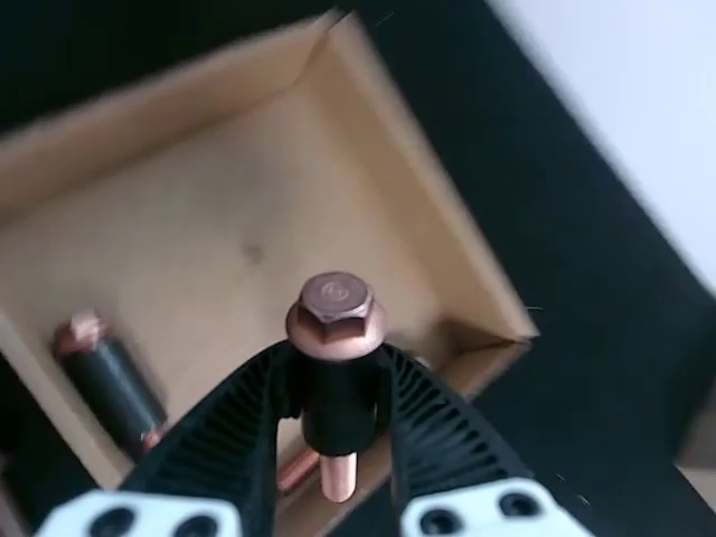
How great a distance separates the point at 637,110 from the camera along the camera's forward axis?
0.29m

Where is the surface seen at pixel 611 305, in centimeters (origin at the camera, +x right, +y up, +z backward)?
(14.2, -2.2, -29.6)

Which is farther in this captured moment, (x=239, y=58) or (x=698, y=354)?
(x=698, y=354)

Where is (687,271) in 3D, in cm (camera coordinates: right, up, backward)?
(20.7, -0.2, -32.9)

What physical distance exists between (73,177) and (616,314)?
0.929ft

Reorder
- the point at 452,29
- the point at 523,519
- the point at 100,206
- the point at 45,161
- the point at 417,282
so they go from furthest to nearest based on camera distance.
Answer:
the point at 452,29 → the point at 417,282 → the point at 100,206 → the point at 45,161 → the point at 523,519

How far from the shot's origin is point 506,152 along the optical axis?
28.7 cm

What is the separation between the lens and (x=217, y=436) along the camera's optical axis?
3.55 inches

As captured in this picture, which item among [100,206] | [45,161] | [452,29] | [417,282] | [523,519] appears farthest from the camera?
[452,29]

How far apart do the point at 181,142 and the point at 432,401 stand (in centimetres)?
16.2

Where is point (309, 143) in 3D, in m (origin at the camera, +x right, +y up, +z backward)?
(-0.028, 0.058, -0.235)

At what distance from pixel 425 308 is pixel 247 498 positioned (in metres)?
0.17

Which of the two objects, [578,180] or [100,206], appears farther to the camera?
[578,180]

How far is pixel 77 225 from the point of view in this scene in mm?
189

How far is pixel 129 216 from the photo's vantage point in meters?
0.20

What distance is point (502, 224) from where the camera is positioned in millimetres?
276

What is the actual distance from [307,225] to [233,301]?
1.86 inches

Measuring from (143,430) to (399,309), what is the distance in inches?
4.63

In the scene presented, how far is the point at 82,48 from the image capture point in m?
0.20

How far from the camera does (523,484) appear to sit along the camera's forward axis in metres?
0.08

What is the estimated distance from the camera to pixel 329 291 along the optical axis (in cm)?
10.6

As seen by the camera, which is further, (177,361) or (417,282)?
(417,282)

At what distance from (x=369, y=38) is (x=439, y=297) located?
0.14 meters
